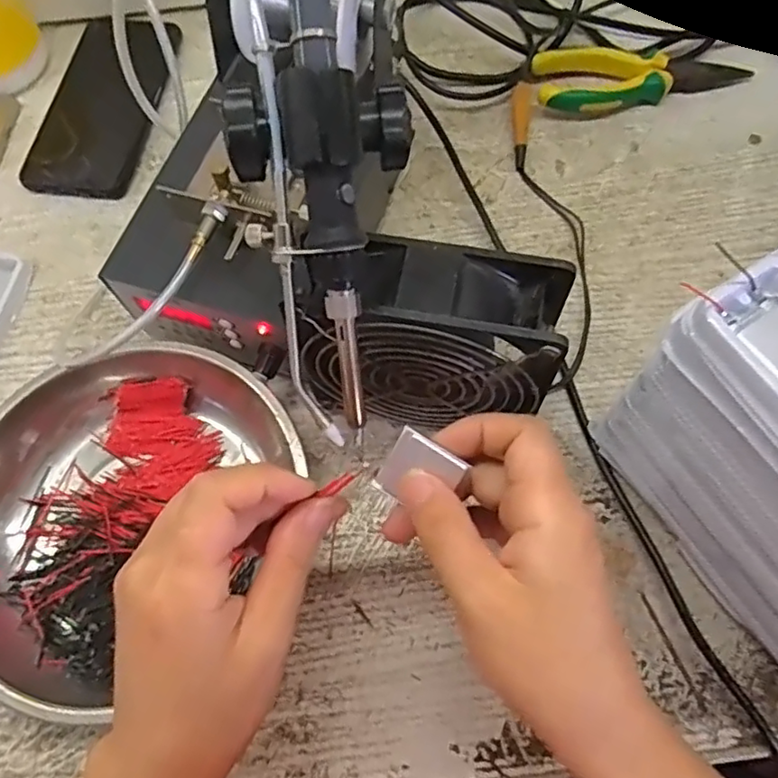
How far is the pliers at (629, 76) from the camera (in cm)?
43.9
